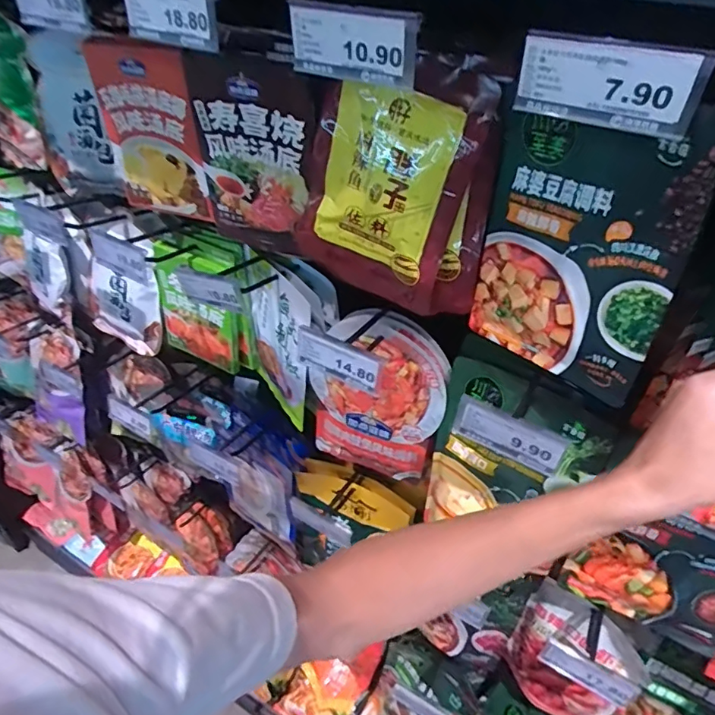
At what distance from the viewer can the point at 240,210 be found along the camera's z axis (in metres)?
0.61

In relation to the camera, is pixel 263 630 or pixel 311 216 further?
pixel 311 216

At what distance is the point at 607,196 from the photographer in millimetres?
386

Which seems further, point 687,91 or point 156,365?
point 156,365

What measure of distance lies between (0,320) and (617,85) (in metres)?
1.24

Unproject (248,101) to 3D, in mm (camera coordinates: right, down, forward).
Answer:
(-108, -254, 508)

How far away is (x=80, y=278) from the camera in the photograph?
88.2cm

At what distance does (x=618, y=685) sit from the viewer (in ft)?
1.88

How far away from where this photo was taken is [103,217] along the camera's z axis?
2.569 ft

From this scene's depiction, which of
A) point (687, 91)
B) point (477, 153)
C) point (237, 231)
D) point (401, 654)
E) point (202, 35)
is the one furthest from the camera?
point (401, 654)

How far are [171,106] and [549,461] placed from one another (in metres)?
0.53

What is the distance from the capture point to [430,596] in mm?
349

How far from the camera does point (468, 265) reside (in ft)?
1.65

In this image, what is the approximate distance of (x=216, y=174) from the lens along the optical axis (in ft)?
1.87

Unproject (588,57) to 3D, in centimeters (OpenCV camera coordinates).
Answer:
(12.8, -16.6, 28.3)

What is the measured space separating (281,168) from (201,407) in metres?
0.54

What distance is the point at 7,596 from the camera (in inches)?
7.88

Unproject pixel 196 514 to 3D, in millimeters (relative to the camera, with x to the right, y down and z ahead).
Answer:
(-357, 350, 1138)

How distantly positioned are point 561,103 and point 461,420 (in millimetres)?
276

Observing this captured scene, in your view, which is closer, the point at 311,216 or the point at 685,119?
the point at 685,119

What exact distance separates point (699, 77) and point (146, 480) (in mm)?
1283

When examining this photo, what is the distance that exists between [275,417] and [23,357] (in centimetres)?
62.3

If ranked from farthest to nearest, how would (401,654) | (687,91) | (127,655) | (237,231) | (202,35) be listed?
(401,654) > (237,231) > (202,35) > (687,91) > (127,655)
